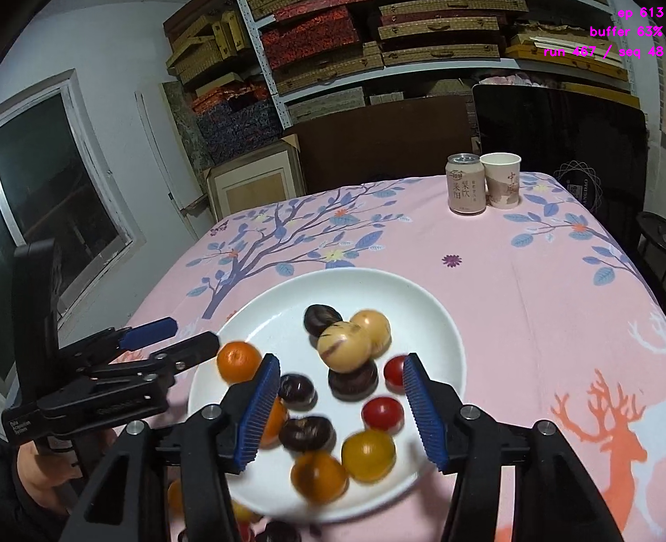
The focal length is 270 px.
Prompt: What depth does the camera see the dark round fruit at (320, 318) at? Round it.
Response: approximately 27 cm

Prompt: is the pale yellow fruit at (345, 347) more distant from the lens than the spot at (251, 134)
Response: no

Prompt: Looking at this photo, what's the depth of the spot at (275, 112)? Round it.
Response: approximately 130 cm

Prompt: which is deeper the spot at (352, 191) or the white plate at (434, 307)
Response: the spot at (352, 191)

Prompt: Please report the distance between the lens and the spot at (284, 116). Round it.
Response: approximately 126 cm

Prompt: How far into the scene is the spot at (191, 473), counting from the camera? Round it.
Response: approximately 5 cm

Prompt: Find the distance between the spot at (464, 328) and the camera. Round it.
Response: approximately 25 cm

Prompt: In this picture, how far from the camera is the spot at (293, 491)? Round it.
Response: approximately 16 cm

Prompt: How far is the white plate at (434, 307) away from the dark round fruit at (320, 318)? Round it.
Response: approximately 11 cm

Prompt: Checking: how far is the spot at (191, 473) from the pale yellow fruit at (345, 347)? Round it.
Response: approximately 17 cm

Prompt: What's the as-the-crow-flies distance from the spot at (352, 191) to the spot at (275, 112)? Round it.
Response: approximately 106 cm

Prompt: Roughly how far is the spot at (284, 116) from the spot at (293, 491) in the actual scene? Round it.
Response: approximately 149 cm

